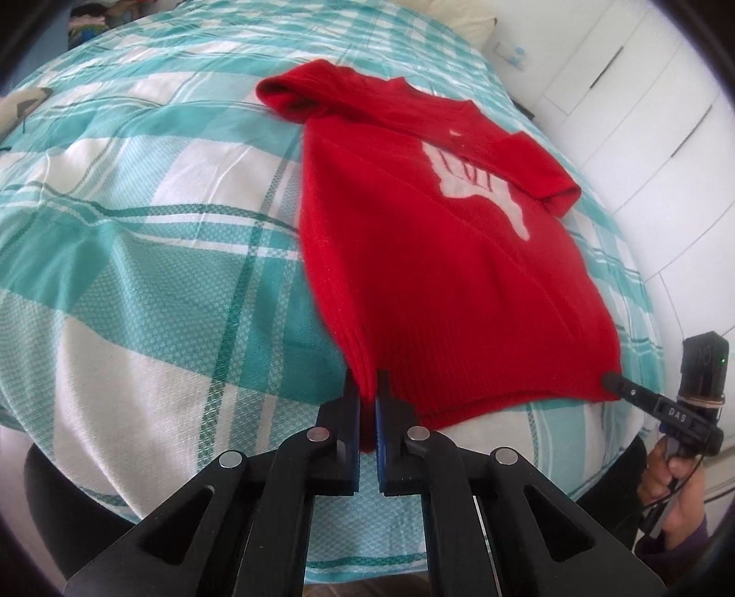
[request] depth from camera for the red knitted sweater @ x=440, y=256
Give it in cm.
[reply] Roughly 16.6 centimeters from the viewpoint.
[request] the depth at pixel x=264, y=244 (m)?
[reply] Roughly 0.139 meters.
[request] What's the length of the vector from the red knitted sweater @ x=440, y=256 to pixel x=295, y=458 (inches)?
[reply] That's roughly 5.4 inches.
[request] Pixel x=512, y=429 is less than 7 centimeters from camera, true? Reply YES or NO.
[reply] NO
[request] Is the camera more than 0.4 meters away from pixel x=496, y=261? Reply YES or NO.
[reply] NO
